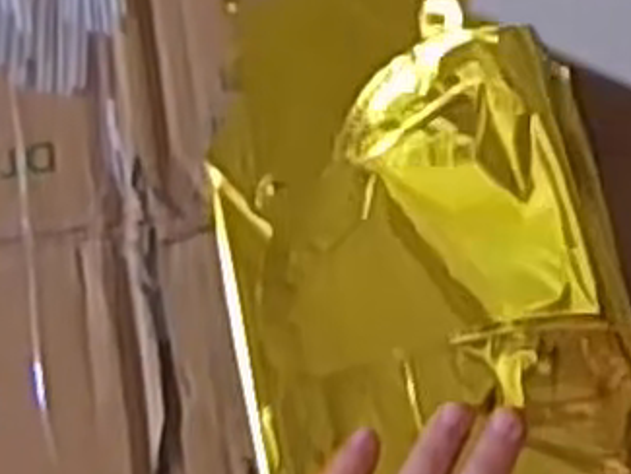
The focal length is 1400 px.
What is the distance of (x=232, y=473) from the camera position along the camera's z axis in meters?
0.518

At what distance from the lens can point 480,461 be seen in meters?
0.500

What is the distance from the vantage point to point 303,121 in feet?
1.810

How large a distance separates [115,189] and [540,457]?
195 mm

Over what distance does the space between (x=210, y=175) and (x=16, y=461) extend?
0.422 feet

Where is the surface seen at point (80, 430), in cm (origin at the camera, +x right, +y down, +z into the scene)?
(-8.6, 7.1, 52.7)

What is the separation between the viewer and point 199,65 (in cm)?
57.3

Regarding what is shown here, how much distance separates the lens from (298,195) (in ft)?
1.771

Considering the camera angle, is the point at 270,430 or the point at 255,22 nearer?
the point at 270,430

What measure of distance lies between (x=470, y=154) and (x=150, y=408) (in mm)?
152

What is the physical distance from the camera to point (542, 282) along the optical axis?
0.512 meters

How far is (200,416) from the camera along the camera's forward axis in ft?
1.724

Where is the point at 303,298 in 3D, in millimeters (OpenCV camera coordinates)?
(-4, 23, 529)

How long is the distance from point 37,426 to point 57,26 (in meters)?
0.165

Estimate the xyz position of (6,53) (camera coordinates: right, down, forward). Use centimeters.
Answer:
(-12.4, -7.4, 58.0)

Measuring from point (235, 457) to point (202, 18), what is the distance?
18.1 cm

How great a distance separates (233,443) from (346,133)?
124 millimetres

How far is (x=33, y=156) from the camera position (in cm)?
56.6

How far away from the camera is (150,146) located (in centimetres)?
56.3
